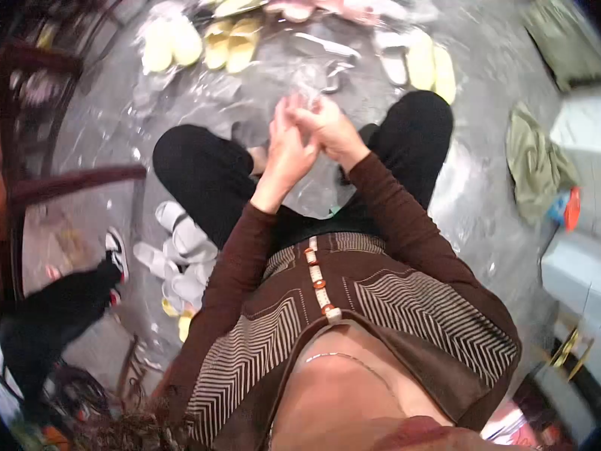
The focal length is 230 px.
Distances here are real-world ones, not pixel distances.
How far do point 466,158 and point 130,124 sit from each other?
4.593 feet

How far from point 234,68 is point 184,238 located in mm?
673

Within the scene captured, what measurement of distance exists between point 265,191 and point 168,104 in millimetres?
766

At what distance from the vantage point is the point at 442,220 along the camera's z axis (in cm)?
70.3

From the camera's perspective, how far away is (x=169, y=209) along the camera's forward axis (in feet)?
2.721

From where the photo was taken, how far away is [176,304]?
90.1cm

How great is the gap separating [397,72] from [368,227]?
721 millimetres

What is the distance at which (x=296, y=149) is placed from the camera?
321 mm

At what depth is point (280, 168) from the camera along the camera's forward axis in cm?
32.2

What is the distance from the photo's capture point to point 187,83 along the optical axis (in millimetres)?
707

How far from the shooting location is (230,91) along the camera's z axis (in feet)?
2.382

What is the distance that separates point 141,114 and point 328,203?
871mm

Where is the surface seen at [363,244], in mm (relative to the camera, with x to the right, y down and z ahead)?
(101, 30, 363)

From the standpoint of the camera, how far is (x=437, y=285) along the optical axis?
198 millimetres

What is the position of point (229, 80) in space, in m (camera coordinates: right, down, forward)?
(-0.270, -0.549, 0.722)

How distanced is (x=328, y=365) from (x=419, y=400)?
0.280ft

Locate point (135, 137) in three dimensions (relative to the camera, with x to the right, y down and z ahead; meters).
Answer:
(-0.722, -0.387, 0.766)

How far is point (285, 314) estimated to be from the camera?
0.234 meters
